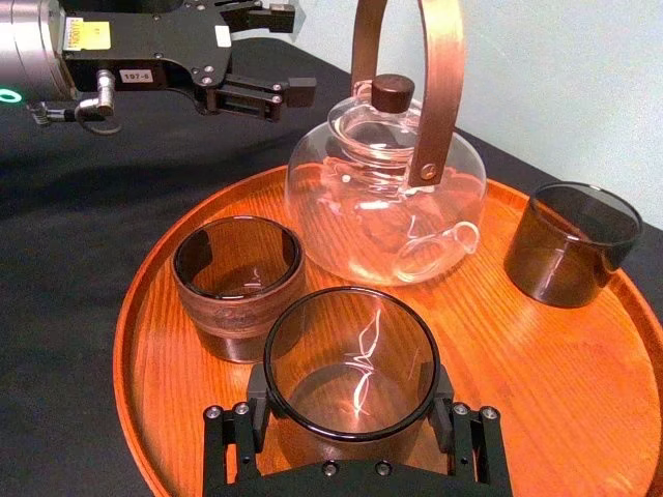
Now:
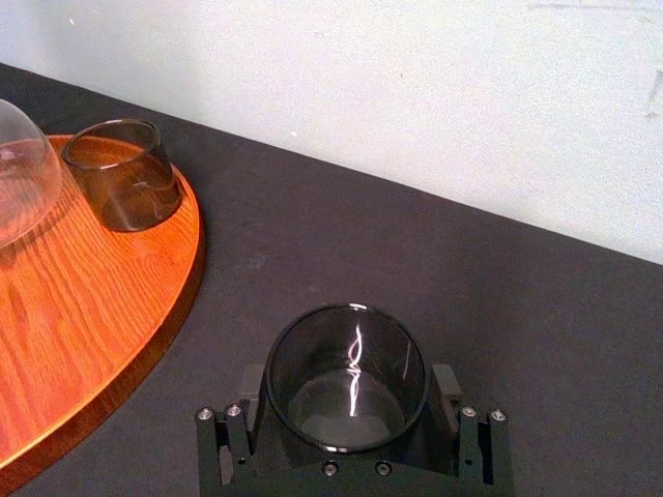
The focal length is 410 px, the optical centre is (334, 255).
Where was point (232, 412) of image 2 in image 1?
on the gripper
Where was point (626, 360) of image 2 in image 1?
out of view
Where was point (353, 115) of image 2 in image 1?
out of view
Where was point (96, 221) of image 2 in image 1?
[506, 277]
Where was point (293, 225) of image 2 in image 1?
out of view
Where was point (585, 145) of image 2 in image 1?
out of view
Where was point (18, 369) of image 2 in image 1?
hidden
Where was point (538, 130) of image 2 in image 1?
out of view
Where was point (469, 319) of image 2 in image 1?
out of view
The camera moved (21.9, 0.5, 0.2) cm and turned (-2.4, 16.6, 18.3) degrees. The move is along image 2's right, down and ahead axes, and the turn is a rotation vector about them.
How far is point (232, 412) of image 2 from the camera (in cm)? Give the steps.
Same point in image 1: it moves with the camera, so can't triangulate
Depth by eye ~ 15.1 cm
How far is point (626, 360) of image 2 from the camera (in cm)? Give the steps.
Same point in image 1: out of view, so can't triangulate
Depth by eye ~ 22.6 cm
